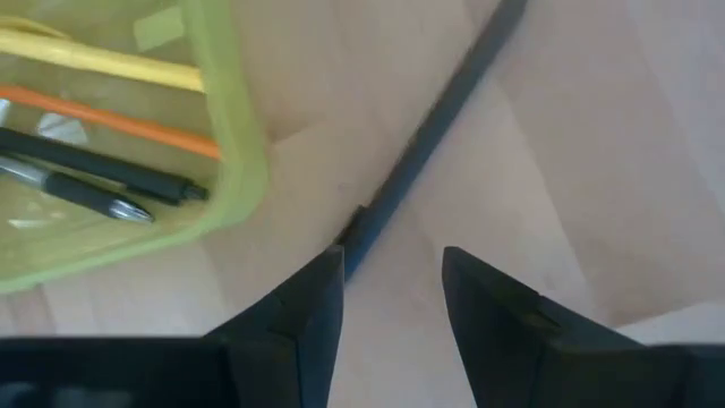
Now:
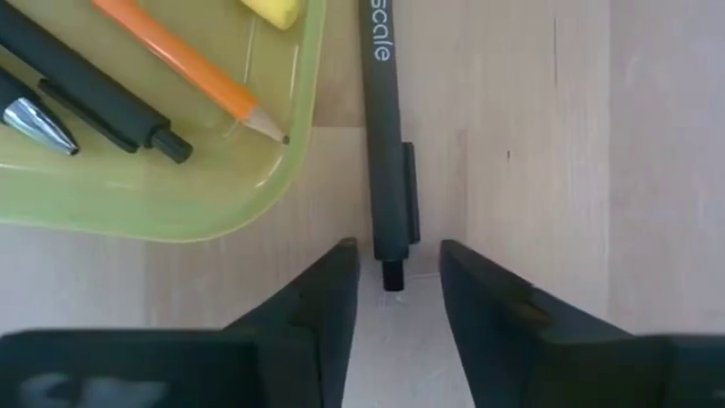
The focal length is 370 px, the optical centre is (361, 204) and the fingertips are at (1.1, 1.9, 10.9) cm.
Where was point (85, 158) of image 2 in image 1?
[159, 220]
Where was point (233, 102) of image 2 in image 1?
[209, 151]
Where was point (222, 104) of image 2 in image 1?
[206, 156]
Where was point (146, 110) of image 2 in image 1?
[178, 179]
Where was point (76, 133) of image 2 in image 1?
[150, 209]
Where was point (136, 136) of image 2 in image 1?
[175, 195]
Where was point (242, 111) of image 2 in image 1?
[215, 154]
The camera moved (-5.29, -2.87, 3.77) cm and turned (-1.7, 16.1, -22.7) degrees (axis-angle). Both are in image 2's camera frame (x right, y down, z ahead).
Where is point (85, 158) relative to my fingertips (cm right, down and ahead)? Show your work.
Same point in image 1: (159, 220)
Lens distortion: small
Without the rotation = (159, 220) rotated by (1.7, -16.1, 22.7) degrees = (12, 90)
Shift in x = 12 − 85 = -73 px
Pixels from centre = 12 − 361 = -349 px
Depth = (focal length × move right − pixels from centre × move ahead) ÷ shift = (370 × (-5.29) − (-349) × 3.77) ÷ (-73) = (-1957.3 − (-1315.73)) ÷ (-73) = -641.57 ÷ (-73) = 8.8 cm
Right of the camera = (x − centre x) × depth ÷ focal length = (85 − 361) × 8.8 ÷ 370 = -6.6 cm
Down from the camera = (y − centre y) × depth ÷ focal length = (158 − 204) × 8.8 ÷ 370 = -1.1 cm
From the fingertips = (right, down, depth) − fingertips = (-6.6, -1.1, 8.8) − (1.1, 1.9, 10.9) = (-7.7, -3.0, -2.1) cm
Between the fingers? no
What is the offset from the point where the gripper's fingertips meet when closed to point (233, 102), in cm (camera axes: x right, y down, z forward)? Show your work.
Same point in image 1: (209, 151)
Lens distortion: small
Without the rotation = (209, 151) rotated by (1.7, -16.1, 22.7) degrees = (112, 43)
Shift in x = 112 − 233 = -121 px
Pixels from centre = 112 − 361 = -249 px
Depth = (focal length × move right − pixels from centre × move ahead) ÷ shift = (370 × (-5.29) − (-249) × 3.77) ÷ (-121) = (-1957.3 − (-938.73)) ÷ (-121) = -1018.57 ÷ (-121) = 8.4 cm
Right of the camera = (x − centre x) × depth ÷ focal length = (233 − 361) × 8.4 ÷ 370 = -2.9 cm
Down from the camera = (y − centre y) × depth ÷ focal length = (102 − 204) × 8.4 ÷ 370 = -2.3 cm
From the fingertips = (right, down, depth) − fingertips = (-2.9, -2.3, 8.4) − (1.1, 1.9, 10.9) = (-4.0, -4.2, -2.5) cm
Between the fingers? no
